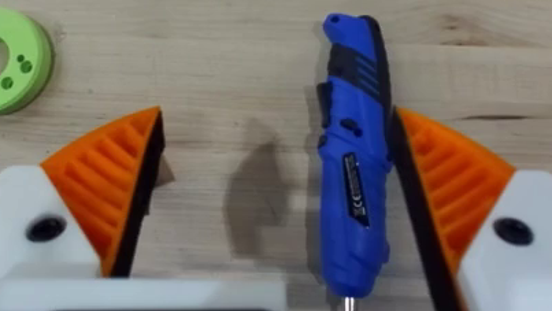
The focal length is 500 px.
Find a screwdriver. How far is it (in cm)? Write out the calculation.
Position in the image: (354, 93)
Edge pixels: (322, 173), (388, 173)
Size in the image = 388 - 322 = 66 px
True size: about 4.7 cm
Distance = focal length * true size / size in the image = 500 * 4.7 / 66 = 35.6 cm
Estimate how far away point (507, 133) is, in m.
0.39
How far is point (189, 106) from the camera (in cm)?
40.3
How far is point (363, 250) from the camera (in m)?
0.33
